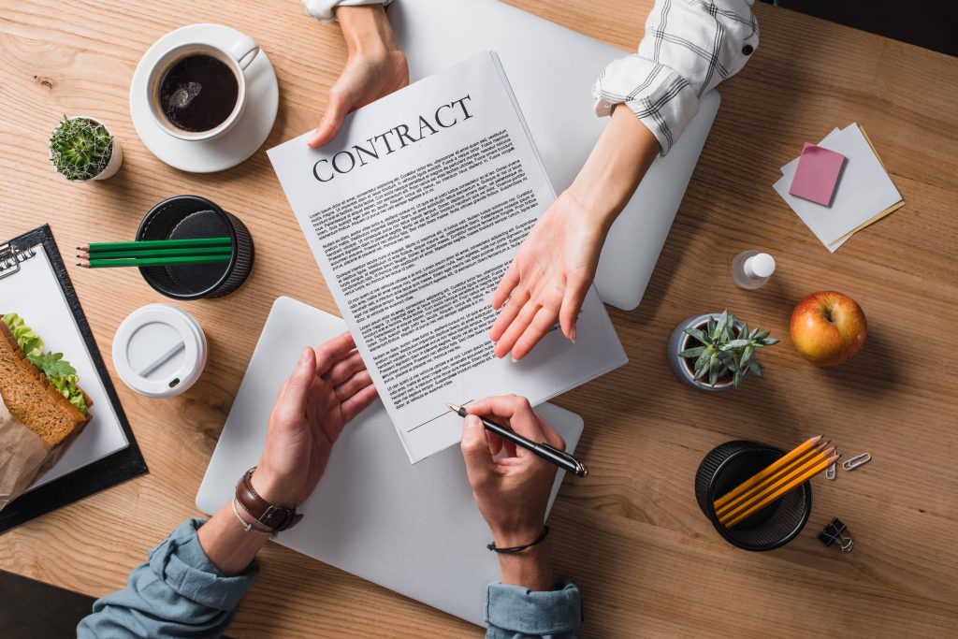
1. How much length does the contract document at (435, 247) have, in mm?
About 298 mm, I think.
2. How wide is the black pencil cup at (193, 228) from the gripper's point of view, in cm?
9.7 cm
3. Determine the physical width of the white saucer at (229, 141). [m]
Something like 0.137 m.
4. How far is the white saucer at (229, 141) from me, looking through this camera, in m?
About 0.683 m from the camera.
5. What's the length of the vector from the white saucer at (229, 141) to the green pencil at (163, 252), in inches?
I'd say 4.8 in.
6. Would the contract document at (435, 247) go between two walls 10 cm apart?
no
